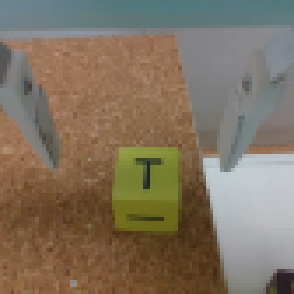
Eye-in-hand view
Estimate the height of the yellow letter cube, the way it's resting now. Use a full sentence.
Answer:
The yellow letter cube rises 3.5 centimeters from the tabletop.
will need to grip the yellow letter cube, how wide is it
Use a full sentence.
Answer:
Width-wise, the yellow letter cube comes in at 3.4 centimeters.
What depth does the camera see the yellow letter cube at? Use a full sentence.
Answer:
The yellow letter cube lies at roughly 19.6 centimeters from the camera.
